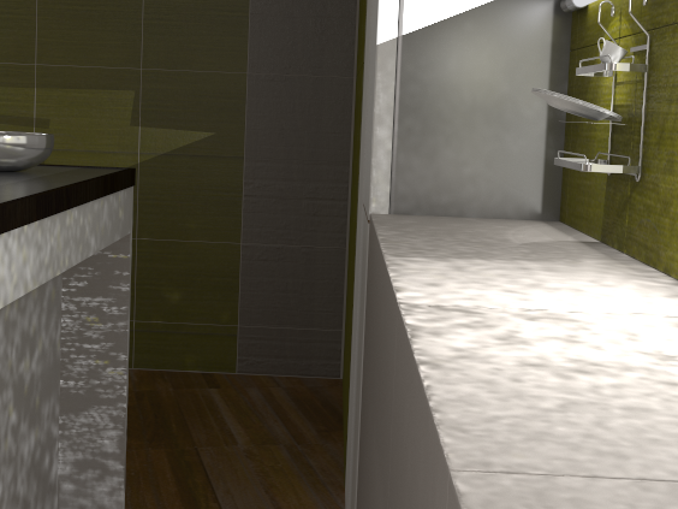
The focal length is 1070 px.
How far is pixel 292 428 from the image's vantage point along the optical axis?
177 inches

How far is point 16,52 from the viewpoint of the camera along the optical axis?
16.9ft

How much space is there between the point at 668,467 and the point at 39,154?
2326 millimetres

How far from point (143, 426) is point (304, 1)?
7.07 feet

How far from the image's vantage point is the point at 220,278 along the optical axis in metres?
5.30

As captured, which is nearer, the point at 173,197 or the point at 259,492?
the point at 259,492

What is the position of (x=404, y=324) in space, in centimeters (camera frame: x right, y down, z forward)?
(8, 8, 126)

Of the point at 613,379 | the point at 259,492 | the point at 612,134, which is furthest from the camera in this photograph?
the point at 259,492

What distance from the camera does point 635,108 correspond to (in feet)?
6.51

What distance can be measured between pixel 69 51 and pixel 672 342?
4.42 metres

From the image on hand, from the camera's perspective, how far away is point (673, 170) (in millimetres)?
1750

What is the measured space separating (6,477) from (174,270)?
2.57m

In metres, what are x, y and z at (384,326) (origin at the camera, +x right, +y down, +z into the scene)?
(0.07, 0.11, 1.72)

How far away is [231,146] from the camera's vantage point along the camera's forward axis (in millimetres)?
5216

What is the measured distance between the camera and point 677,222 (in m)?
1.72

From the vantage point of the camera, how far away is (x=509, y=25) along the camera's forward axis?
256 centimetres

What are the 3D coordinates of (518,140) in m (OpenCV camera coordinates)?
(0.44, -0.28, 2.59)

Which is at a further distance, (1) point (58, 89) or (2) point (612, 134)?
(1) point (58, 89)

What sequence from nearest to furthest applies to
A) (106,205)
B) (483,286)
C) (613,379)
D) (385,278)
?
(613,379) → (483,286) → (385,278) → (106,205)

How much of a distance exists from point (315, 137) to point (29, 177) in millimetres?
2628

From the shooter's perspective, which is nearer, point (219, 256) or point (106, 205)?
point (106, 205)

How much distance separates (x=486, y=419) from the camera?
0.88 m

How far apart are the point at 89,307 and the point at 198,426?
4.45 ft
